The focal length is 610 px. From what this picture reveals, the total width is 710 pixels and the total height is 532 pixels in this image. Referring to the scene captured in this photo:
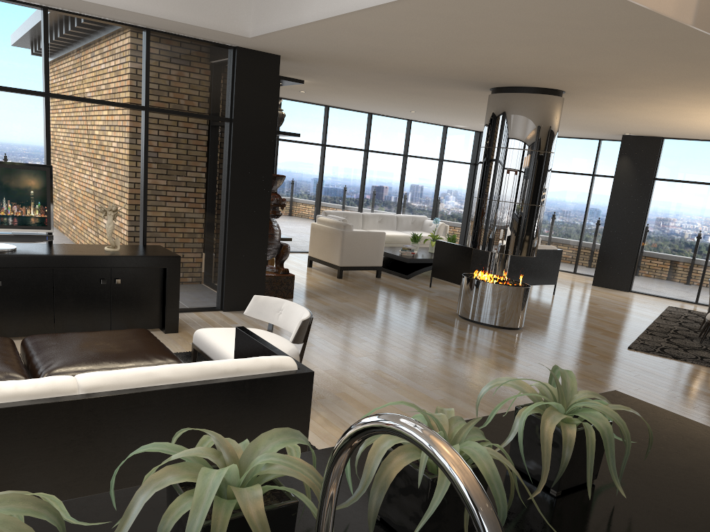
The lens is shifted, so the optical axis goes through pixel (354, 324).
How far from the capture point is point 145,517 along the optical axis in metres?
1.07

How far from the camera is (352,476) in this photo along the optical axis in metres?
1.28

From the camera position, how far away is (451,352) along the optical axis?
6149 mm

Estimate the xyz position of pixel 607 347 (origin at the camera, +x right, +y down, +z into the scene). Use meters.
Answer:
(2.90, 0.26, 7.01)

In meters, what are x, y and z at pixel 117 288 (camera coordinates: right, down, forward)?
(-2.13, -0.32, 5.48)

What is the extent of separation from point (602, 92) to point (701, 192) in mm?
5038

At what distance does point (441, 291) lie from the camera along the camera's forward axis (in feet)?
30.5

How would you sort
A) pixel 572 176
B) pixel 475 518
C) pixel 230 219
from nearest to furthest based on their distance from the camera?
pixel 475 518, pixel 230 219, pixel 572 176

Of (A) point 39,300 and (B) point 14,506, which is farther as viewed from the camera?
(A) point 39,300

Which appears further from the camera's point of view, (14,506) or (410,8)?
(410,8)

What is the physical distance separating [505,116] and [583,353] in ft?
9.12

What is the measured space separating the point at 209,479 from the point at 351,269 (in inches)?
346

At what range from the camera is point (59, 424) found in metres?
2.29

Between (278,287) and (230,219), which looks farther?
(278,287)

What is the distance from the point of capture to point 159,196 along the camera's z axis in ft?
20.2

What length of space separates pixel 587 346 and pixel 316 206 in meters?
6.39

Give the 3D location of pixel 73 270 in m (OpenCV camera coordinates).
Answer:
(-2.41, -0.46, 5.24)

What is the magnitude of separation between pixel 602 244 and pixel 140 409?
1055cm

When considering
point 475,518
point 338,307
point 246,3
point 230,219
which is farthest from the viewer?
point 338,307

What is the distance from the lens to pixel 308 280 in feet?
29.7

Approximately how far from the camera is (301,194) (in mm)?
11498

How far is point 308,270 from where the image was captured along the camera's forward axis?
9925 mm

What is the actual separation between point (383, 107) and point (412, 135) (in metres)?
2.20
